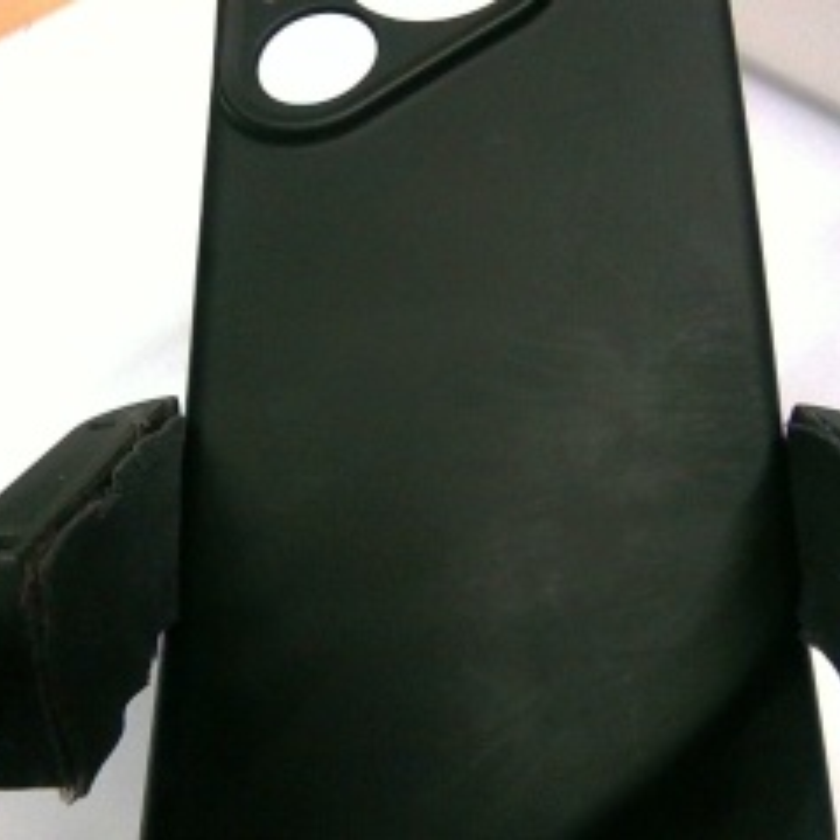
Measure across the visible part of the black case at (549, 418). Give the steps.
Actual size: about 6.6 cm
Endpoints: (192, 416), (777, 420)
Size in the image = sqrt((777 - 192)^2 + (420 - 416)^2) = 585 px
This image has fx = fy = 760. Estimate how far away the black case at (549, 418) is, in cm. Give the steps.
Depth = focal length * actual size / size in the image = 760 * 6.6 / 585 = 8.6 cm
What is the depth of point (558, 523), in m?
0.082
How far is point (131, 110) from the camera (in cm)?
27.6
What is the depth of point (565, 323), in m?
0.088
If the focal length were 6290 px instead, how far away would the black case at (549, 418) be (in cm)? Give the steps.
Depth = focal length * actual size / size in the image = 6290 * 6.6 / 585 = 71.0 cm
